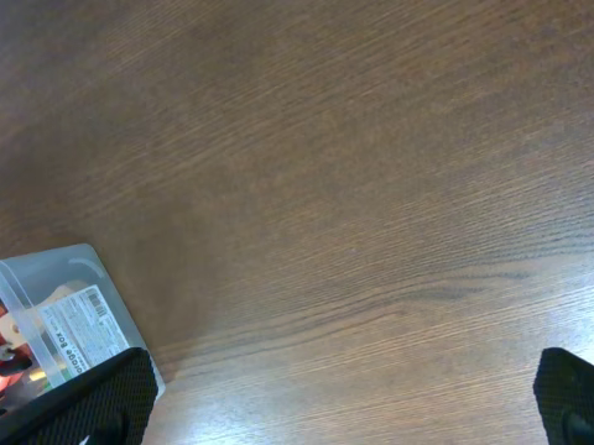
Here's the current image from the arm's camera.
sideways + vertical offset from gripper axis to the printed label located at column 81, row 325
Left by 0.211 m; down by 0.140 m
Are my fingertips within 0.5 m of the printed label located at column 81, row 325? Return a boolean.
True
